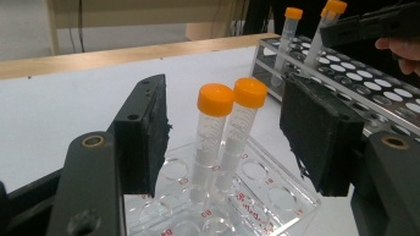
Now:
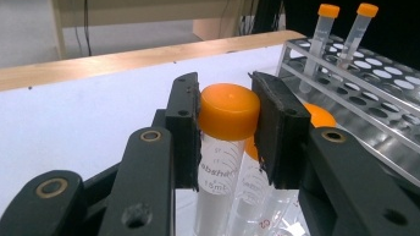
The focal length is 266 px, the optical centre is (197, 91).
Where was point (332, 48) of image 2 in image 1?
[301, 47]
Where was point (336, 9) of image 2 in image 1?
[299, 11]
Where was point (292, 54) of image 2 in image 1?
[265, 52]
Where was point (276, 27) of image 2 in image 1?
[265, 31]
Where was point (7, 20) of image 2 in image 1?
[1, 20]
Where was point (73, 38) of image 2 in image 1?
[67, 39]
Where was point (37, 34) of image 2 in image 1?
[31, 35]
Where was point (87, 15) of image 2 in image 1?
[81, 16]
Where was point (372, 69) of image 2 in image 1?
[330, 64]
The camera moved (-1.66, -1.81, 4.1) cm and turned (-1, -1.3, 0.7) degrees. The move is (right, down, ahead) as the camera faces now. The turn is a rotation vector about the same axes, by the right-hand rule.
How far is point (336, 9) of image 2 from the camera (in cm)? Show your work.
Same point in image 1: (299, 11)
Lens distortion: small
Corrected for the turn = (299, 11) rotated by (1, 1.3, -0.7) degrees = (306, 4)
Parallax in x = 306 − 336 = -30 px
Pixels from centre = 306 − 197 = 109 px
Depth = (focal length × move right − pixels from centre × move ahead) ÷ parallax = (266 × (-1.66) − 109 × 4.1) ÷ (-30) = (-441.56 − 446.9) ÷ (-30) = -888.46 ÷ (-30) = 29.6 cm
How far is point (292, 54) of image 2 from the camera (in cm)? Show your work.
Same point in image 1: (265, 52)
Lens distortion: small
Corrected for the turn = (265, 52) rotated by (1, 1.3, -0.7) degrees = (271, 46)
Parallax in x = 271 − 292 = -21 px
Pixels from centre = 271 − 197 = 74 px
Depth = (focal length × move right − pixels from centre × move ahead) ÷ parallax = (266 × (-1.66) − 74 × 4.1) ÷ (-21) = (-441.56 − 303.4) ÷ (-21) = -744.96 ÷ (-21) = 35.5 cm
